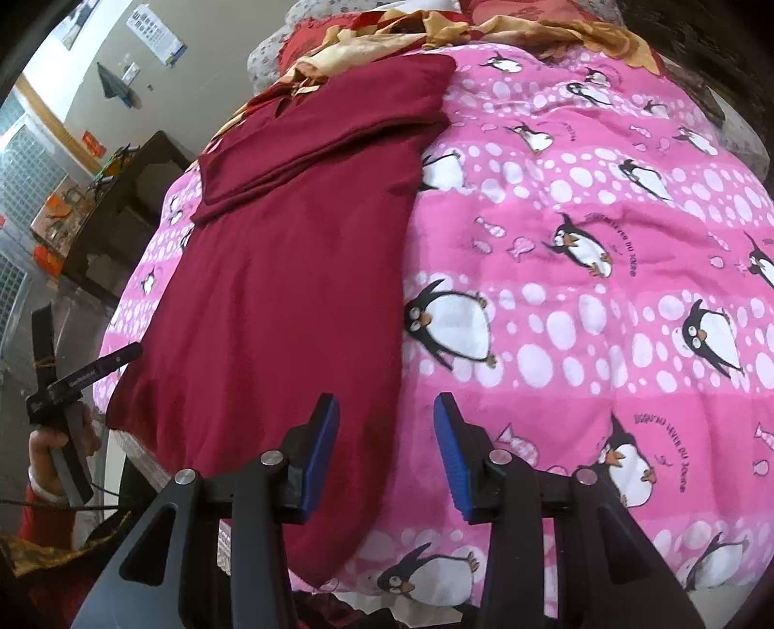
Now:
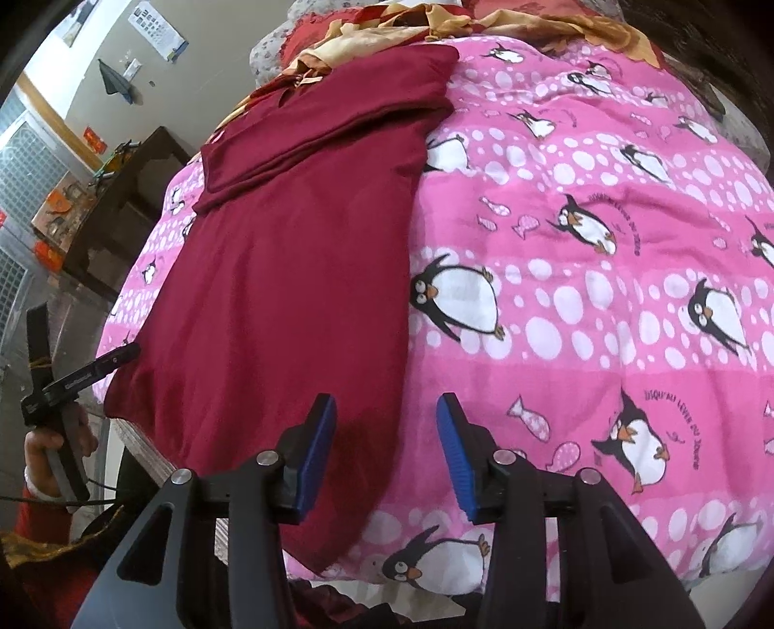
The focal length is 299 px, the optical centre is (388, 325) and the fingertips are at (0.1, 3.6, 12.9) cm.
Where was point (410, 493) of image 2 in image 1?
[403, 511]
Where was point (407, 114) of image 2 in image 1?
[402, 129]
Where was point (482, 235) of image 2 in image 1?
[476, 258]
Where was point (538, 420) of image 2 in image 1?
[527, 446]
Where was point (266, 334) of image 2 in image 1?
[264, 351]
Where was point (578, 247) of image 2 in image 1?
[573, 269]
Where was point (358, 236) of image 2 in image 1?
[353, 258]
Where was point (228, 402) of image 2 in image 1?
[228, 419]
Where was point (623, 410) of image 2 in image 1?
[612, 434]
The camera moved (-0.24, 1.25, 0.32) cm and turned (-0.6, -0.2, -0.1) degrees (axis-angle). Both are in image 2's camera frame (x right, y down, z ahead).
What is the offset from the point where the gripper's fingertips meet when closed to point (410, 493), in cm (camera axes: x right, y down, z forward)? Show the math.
Match in image 1: (403, 511)
Lens distortion: too large to triangulate
Depth by eye: about 11.7 cm
Right of the camera: about 1.0 cm
Down from the camera: about 7.4 cm
Offset = (right, down, depth) - fingertips = (1.0, 7.4, 11.7) - (0.1, 3.6, 12.9) = (0.9, 3.8, -1.2) cm
Would closing now pinch that exact spot? no
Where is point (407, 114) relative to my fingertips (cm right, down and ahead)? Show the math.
Match in image 1: (402, 129)
Lens distortion: too large to triangulate
Depth by eye: about 21.9 cm
Right of the camera: about 1.7 cm
Down from the camera: about -18.9 cm
Offset = (right, down, depth) - fingertips = (1.7, -18.9, 21.9) - (0.1, 3.6, 12.9) = (1.6, -22.5, 9.0) cm
Would closing now pinch that exact spot? no
